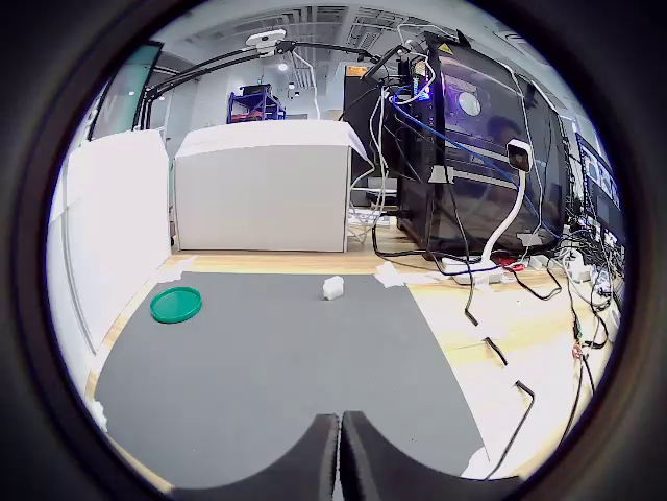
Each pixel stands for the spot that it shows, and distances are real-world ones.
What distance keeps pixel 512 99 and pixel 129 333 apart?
0.805 m

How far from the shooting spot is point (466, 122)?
42.0cm

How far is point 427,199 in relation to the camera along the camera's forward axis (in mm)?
499

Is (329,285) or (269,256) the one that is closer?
(329,285)

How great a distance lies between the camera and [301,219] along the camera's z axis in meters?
0.516

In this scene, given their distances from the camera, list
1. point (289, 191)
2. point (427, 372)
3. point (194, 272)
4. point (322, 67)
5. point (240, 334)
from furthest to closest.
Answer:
point (322, 67)
point (289, 191)
point (194, 272)
point (240, 334)
point (427, 372)

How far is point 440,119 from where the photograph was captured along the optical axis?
0.422 m

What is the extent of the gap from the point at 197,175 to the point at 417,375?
0.478 metres

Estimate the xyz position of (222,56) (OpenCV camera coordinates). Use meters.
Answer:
(-0.246, -0.437, 0.401)

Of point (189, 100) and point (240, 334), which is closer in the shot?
point (240, 334)

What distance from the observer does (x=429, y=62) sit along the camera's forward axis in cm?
38.2

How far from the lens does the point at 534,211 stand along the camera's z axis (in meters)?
0.504

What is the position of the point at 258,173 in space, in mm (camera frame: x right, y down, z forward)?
(-133, -146, 476)

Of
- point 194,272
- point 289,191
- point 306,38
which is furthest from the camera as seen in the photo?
point 306,38

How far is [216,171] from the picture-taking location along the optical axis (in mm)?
468

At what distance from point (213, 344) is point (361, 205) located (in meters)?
0.709

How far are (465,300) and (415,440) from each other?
25.7 cm

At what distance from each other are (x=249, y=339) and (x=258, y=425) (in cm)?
12.2

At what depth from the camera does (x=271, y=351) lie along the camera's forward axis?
10.94 inches

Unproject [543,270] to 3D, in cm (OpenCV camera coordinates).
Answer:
(46.4, 2.7, 48.1)

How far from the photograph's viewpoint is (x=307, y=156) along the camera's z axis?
46.8cm

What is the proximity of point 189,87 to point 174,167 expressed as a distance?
5523 millimetres

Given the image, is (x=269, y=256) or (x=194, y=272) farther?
(x=269, y=256)
